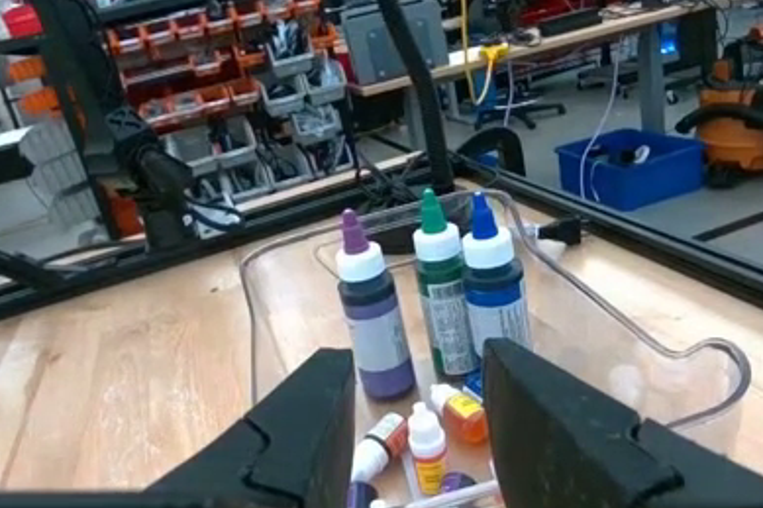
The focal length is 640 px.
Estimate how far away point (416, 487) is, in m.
0.319
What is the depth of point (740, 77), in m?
2.515
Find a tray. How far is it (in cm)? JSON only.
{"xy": [587, 338], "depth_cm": 40.6}
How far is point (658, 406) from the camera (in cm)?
33.4
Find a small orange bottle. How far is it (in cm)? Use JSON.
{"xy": [461, 410], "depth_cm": 34.0}
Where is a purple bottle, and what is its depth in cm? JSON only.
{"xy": [365, 289], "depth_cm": 36.4}
